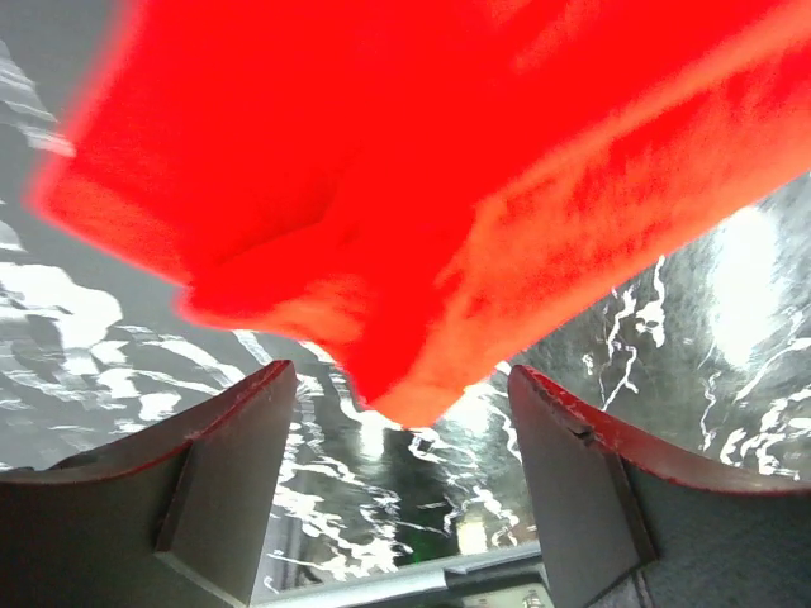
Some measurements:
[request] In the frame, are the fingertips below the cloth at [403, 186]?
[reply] yes
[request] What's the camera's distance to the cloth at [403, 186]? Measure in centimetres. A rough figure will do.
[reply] 15 centimetres
